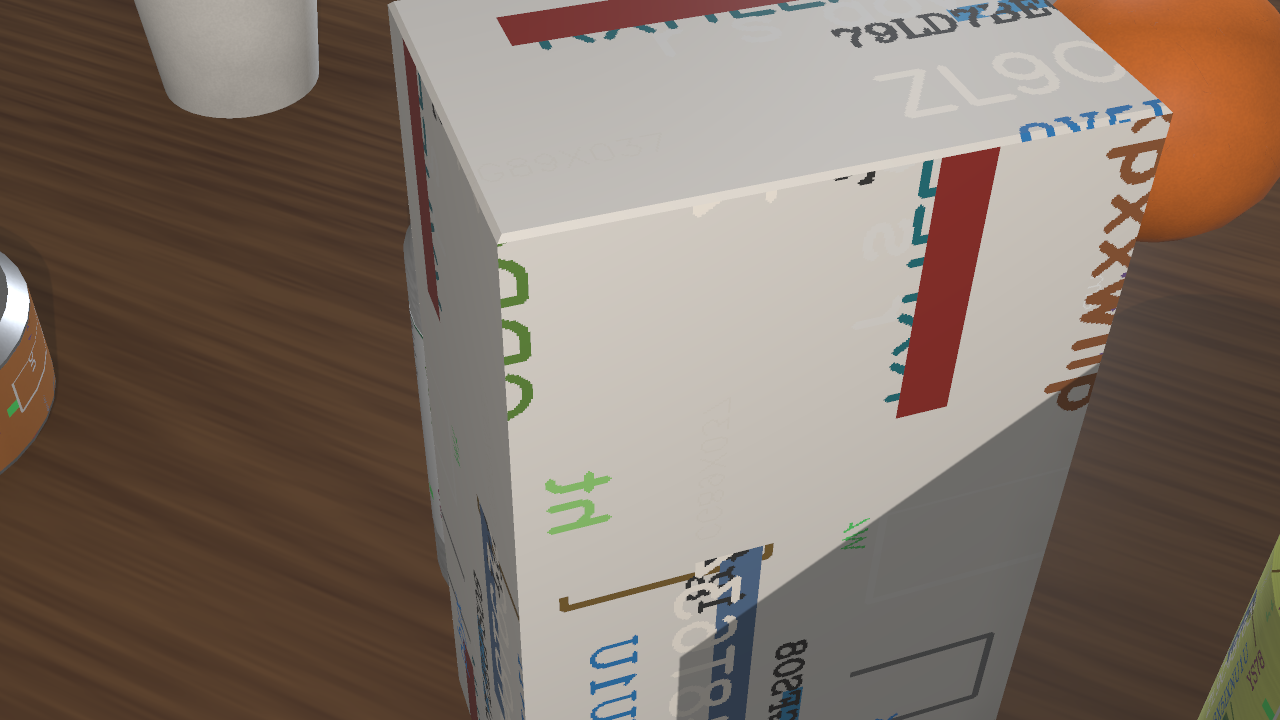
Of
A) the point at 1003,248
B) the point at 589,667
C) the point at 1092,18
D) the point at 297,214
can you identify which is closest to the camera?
the point at 1003,248

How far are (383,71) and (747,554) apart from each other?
331mm

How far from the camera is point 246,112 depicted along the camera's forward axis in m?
0.49

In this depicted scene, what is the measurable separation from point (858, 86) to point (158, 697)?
0.21 m

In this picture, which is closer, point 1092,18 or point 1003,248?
point 1003,248

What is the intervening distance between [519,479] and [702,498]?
3.0cm

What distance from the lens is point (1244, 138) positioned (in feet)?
1.32

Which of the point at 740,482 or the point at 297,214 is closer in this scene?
the point at 740,482

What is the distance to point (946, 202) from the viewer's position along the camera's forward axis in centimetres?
19.7

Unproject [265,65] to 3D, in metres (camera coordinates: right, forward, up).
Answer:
(-0.120, 0.483, 0.095)

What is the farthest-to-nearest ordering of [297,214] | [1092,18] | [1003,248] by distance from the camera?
[297,214]
[1092,18]
[1003,248]

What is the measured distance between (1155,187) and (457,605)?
0.751 feet

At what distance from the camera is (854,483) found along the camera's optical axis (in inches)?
8.99

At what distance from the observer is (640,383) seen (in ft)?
0.65

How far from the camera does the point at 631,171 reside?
18.6 cm

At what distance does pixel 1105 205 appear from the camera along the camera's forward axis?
20.7 centimetres

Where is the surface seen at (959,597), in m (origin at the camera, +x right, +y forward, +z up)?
(0.055, 0.259, -0.041)

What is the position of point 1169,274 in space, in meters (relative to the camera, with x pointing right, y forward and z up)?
(0.155, 0.439, 0.025)

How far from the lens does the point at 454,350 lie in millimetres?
228

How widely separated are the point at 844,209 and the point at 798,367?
0.086 feet

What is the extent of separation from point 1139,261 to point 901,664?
8.65 inches

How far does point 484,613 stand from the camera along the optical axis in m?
0.26
